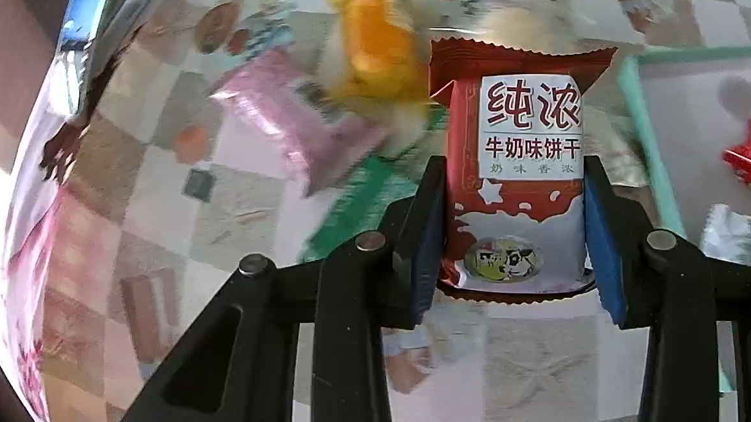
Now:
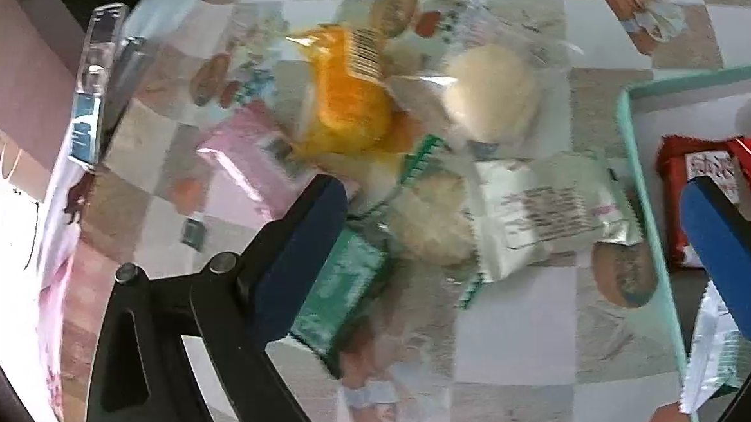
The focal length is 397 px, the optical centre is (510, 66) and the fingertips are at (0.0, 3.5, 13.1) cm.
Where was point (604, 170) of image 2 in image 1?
[611, 124]
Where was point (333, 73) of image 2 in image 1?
[368, 21]
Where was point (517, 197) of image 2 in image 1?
[550, 140]
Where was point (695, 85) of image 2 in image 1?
[685, 59]
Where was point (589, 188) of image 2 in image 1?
[604, 136]
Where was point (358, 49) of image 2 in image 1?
[392, 2]
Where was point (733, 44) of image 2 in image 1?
[712, 30]
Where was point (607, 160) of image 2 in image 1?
[613, 116]
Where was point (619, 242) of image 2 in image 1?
[628, 185]
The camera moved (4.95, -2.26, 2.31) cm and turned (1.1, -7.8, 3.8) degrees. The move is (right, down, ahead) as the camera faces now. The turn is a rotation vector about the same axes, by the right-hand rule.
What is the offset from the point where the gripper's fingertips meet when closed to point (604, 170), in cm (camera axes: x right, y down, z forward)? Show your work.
Same point in image 1: (611, 124)
Lens distortion: small
Without the rotation = (611, 124) rotated by (-1.1, 7.8, -3.8) degrees = (676, 126)
Parallax in x = 676 - 604 = 72 px
Pixels from centre = 676 - 510 = 166 px
Depth = (focal length · move right - pixels from centre · move ahead) / parallax = (397 · 4.95 - 166 · 2.31) / 72 = (1965.15 - 383.46) / 72 = 1581.69 / 72 = 22.0 cm
Right of the camera ≈ 5.5 cm
Down from the camera ≈ 6.1 cm
Offset = (right, down, depth) - fingertips = (5.5, 6.1, 22.0) - (0.0, 3.5, 13.1) = (5.5, 2.6, 8.9) cm
Between the fingers? no
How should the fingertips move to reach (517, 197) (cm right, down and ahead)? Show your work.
Same point in image 1: (550, 140)
Lens distortion: small
Without the rotation = (550, 140) rotated by (-1.1, 7.8, -3.8) degrees = (611, 145)
Parallax in x = 611 - 517 = 94 px
Pixels from centre = 611 - 510 = 101 px
Depth = (focal length · move right - pixels from centre · move ahead) / parallax = (397 · 4.95 - 101 · 2.31) / 94 = (1965.15 - 233.31) / 94 = 1731.84 / 94 = 18.4 cm
Right of the camera ≈ 0.4 cm
Down from the camera ≈ 6.3 cm
Offset = (right, down, depth) - fingertips = (0.4, 6.3, 18.4) - (0.0, 3.5, 13.1) = (0.4, 2.8, 5.3) cm
Between the fingers? no
